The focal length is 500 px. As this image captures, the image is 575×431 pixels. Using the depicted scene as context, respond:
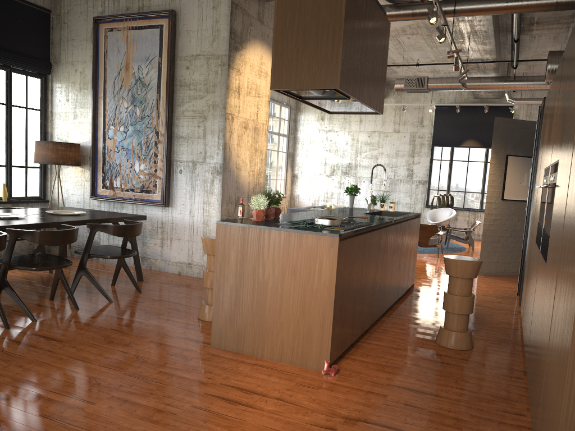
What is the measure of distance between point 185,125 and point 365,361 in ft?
16.3

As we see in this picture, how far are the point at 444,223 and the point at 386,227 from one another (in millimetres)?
10232

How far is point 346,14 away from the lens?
4.27 metres

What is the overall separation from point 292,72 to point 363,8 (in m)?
0.97

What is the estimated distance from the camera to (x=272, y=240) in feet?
15.0

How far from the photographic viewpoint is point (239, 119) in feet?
26.5

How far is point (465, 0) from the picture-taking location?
724 cm

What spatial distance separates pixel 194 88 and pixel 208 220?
6.85ft

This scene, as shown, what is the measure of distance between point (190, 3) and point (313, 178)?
38.2 ft

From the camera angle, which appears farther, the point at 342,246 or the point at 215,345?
the point at 215,345

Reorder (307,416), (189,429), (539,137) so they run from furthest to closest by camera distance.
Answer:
(539,137)
(307,416)
(189,429)

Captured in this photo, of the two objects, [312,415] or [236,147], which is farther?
[236,147]

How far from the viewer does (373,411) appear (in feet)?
12.4

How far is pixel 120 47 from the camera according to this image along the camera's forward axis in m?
8.33

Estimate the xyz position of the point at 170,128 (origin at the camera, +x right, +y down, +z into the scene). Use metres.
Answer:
(-1.89, -1.67, 8.04)

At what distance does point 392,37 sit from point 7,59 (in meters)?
8.45

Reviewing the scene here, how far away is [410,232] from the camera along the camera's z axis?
757 centimetres

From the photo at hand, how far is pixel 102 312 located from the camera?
587cm

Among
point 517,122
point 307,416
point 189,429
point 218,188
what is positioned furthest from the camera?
point 517,122

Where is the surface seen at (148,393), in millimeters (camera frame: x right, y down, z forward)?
(-1073, 1252, 3841)

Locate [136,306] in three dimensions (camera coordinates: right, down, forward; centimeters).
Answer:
(-188, 94, 620)

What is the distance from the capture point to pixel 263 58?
859 centimetres
